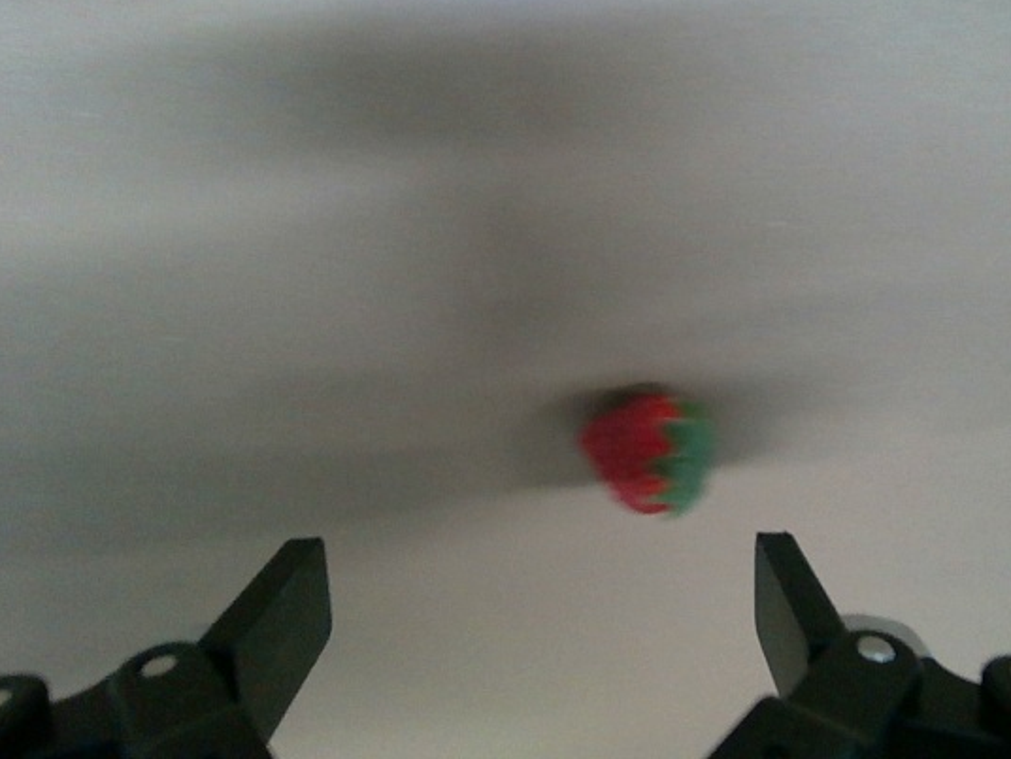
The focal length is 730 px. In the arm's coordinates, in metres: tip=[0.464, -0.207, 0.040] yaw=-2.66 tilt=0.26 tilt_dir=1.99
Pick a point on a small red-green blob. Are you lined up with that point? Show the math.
Small red-green blob: at (649, 446)
Going straight down, the gripper lands at: (555, 459)
Gap right in the picture ≈ 0.025 m
Gap up in the picture ≈ 0.014 m
Picture right, in the arm's axes = (cos(yaw), sin(yaw)) = (cos(-2.66), sin(-2.66)) = (-0.886, -0.463)
Picture up, in the arm's axes = (-sin(yaw), cos(yaw)) = (0.463, -0.886)
Move = gap right × picture right + gap up × picture up = 0.025 × (-0.886, -0.463) + 0.014 × (0.463, -0.886) = (-0.016, -0.024) m
New position = tip + move = (0.464, -0.207) + (-0.016, -0.024) = (0.448, -0.231) m
Distance to move = √((-0.016)² + (-0.024)²) = 0.029 m
Lined up (within 0.02 m)? 0.029 ≥ 0.02, so no
